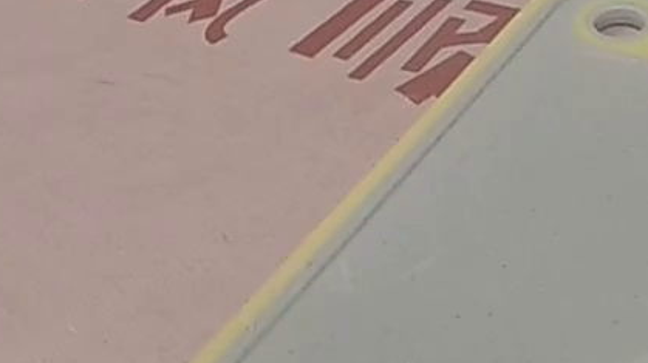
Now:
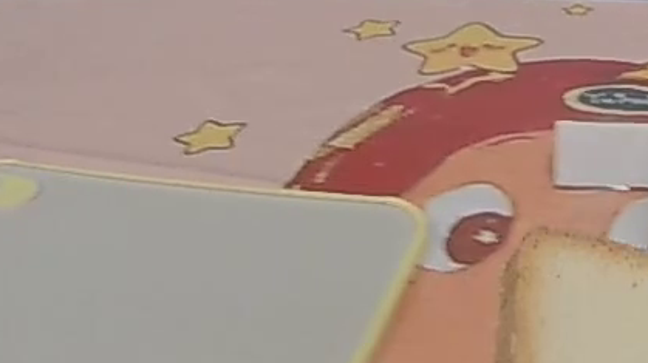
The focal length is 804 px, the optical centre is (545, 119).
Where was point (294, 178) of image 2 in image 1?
out of view
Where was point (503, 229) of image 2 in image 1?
out of view
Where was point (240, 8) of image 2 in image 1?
out of view
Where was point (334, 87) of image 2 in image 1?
out of view
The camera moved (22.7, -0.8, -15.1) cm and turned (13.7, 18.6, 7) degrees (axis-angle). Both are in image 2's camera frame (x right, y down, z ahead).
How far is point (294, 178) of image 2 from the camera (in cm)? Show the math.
Match in image 1: out of view, so can't triangulate
Depth by eye ≈ 36.2 cm
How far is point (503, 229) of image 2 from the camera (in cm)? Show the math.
Match in image 1: out of view, so can't triangulate
Depth by eye ≈ 32.2 cm
